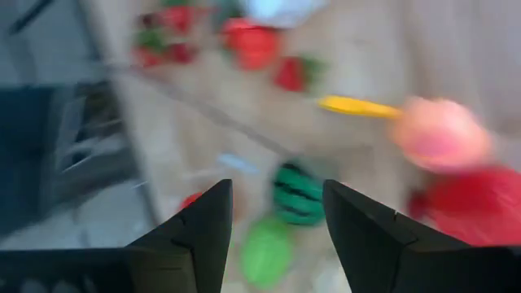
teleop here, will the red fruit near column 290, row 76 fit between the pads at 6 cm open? Yes
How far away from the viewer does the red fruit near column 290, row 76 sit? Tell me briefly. Roughly 22.9 cm.
